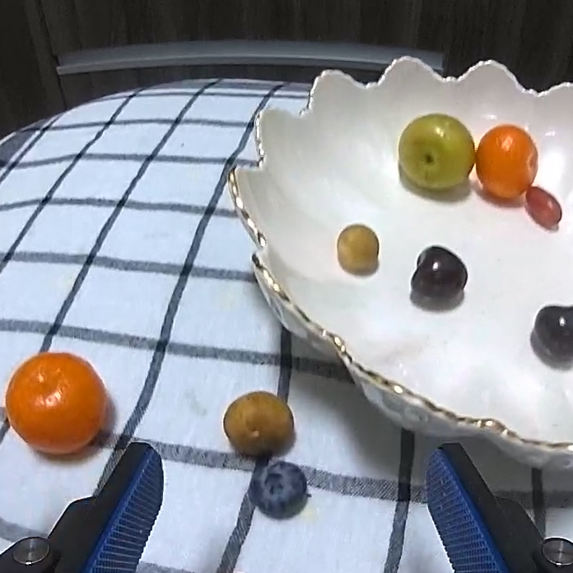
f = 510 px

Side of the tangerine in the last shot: left.
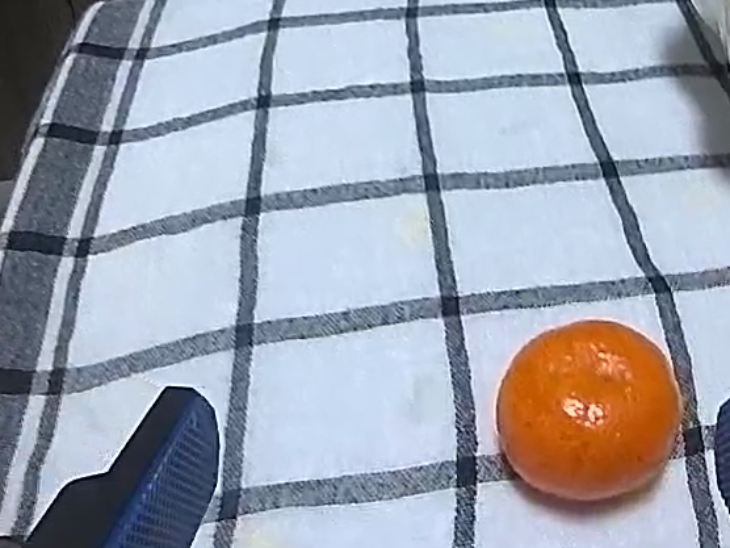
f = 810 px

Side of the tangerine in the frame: right.
